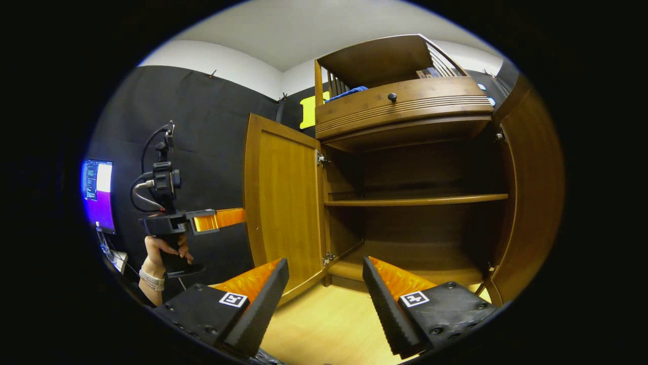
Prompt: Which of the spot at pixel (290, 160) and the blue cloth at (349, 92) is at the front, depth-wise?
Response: It looks like the spot at pixel (290, 160) is nearer.

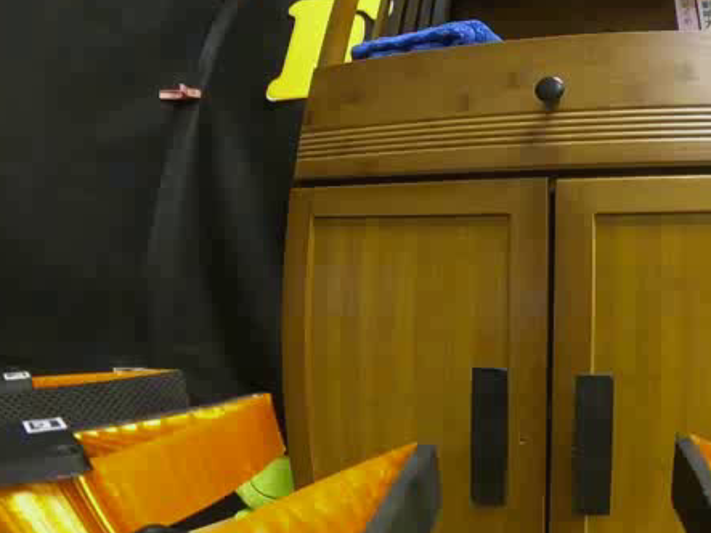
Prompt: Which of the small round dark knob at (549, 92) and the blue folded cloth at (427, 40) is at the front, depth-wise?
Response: It looks like the small round dark knob is nearer.

